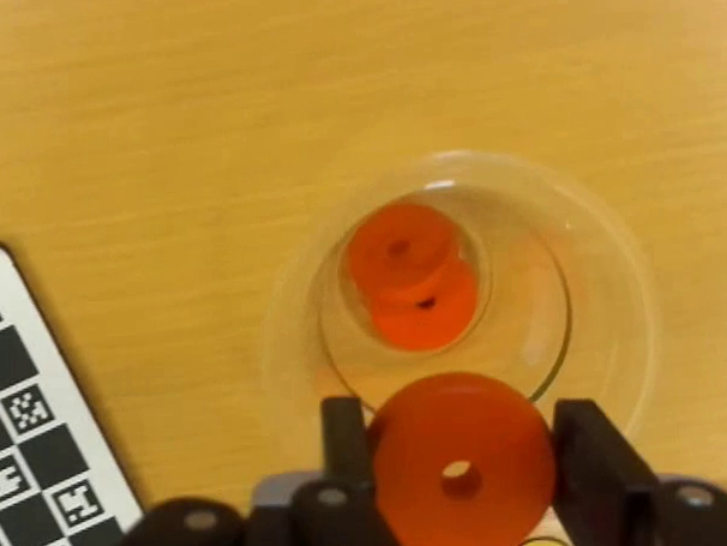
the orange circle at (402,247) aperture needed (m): 0.04
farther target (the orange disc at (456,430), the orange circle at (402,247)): orange circle
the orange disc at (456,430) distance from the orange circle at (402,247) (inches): 5
